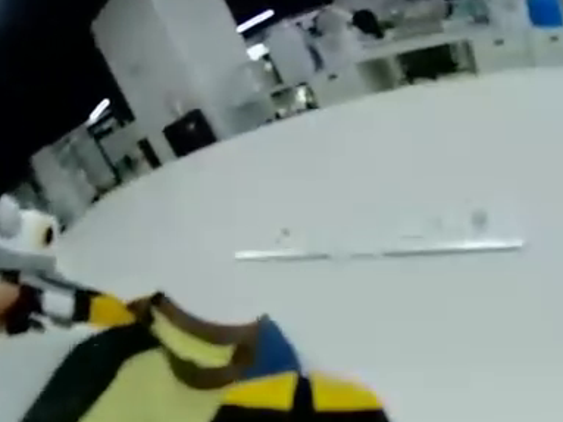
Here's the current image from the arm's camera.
Estimate depth: point x=262, y=68.

The picture puts point x=262, y=68 at a depth of 2.392 meters.

Let me know the depth of point x=240, y=330.

In this image, the depth of point x=240, y=330 is roughly 0.215 meters.

Of point x=504, y=150 and point x=549, y=190, which lies nearer to the camera?

In the comparison between point x=504, y=150 and point x=549, y=190, the closer to the camera is point x=549, y=190.

